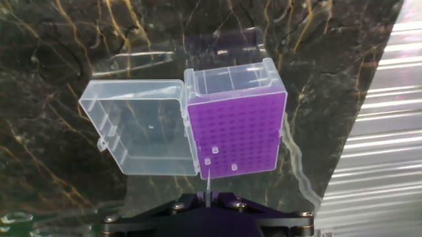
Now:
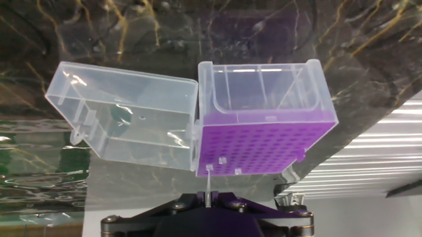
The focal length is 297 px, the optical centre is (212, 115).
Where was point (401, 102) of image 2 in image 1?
[363, 94]
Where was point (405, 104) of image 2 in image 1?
[367, 96]
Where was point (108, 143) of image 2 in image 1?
[129, 160]
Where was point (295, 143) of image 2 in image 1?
[266, 123]
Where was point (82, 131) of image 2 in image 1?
[107, 141]
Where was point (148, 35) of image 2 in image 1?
[144, 51]
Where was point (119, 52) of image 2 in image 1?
[128, 68]
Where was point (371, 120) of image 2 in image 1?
[349, 118]
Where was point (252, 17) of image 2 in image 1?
[209, 27]
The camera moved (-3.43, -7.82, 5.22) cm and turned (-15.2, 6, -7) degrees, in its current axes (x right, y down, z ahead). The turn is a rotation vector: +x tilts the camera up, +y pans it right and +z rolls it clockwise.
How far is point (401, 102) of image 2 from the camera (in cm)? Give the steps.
Match in image 1: (363, 94)
Lens distortion: small
Without the rotation = (363, 94) rotated by (15.2, -6, 7) degrees = (338, 32)
Disparity in y = 32 − 102 = -70 px
Pixels from centre = 32 − 115 = -83 px
Depth = (focal length × move down − pixels from centre × move ahead) ÷ disparity = (297 × (-7.82) − (-83) × 5.22) ÷ (-70) = (-2322.54 − (-433.26)) ÷ (-70) = -1889.28 ÷ (-70) = 27.0 cm
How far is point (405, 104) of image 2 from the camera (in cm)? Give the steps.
Match in image 1: (367, 96)
Lens distortion: small
Without the rotation = (367, 96) rotated by (15.2, -6, 7) degrees = (341, 34)
Disparity in y = 34 − 104 = -70 px
Pixels from centre = 34 − 115 = -81 px
Depth = (focal length × move down − pixels from centre × move ahead) ÷ disparity = (297 × (-7.82) − (-81) × 5.22) ÷ (-70) = (-2322.54 − (-422.82)) ÷ (-70) = -1899.72 ÷ (-70) = 27.1 cm
